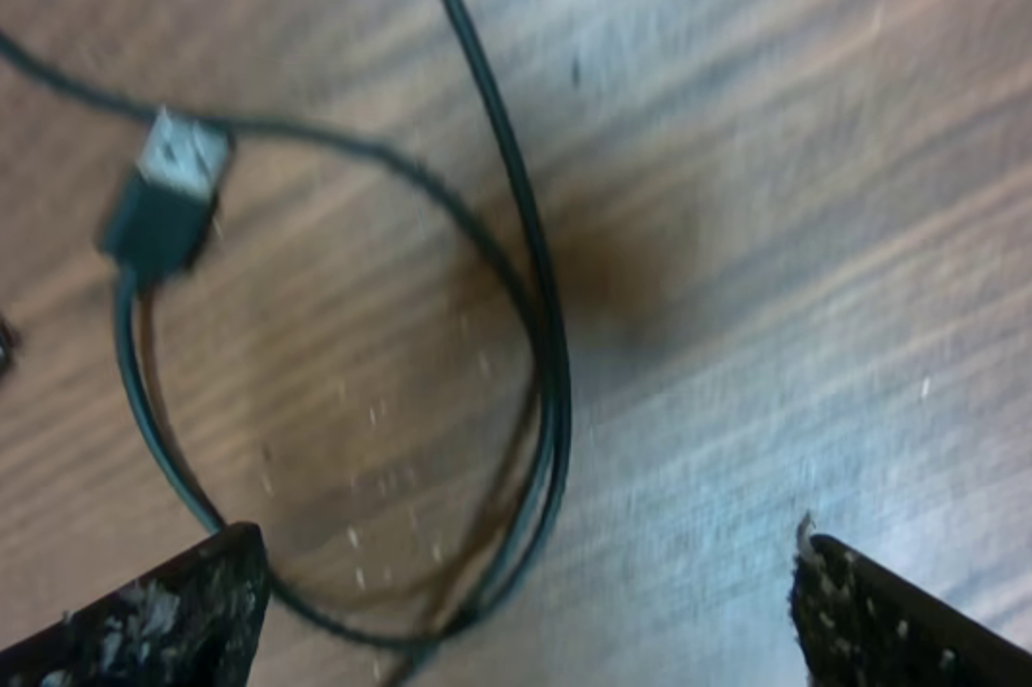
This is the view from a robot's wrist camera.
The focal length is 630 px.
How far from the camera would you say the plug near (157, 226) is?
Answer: Approx. 12.5 centimetres
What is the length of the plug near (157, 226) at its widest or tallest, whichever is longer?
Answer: Approx. 3.5 centimetres
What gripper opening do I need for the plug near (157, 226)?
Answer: Approx. 1.8 centimetres
